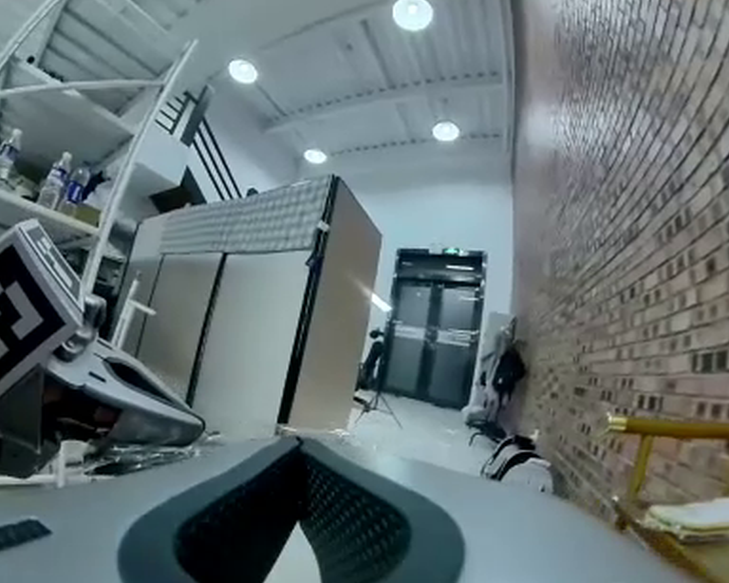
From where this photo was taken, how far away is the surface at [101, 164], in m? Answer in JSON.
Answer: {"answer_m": 0.94}
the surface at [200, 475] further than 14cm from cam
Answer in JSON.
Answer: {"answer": false}
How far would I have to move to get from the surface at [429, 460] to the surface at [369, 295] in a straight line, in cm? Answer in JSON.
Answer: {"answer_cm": 151}
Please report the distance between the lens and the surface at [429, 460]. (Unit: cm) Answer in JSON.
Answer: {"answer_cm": 226}
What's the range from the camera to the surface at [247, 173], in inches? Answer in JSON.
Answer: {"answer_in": 204}
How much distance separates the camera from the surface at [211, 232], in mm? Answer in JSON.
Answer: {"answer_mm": 2042}
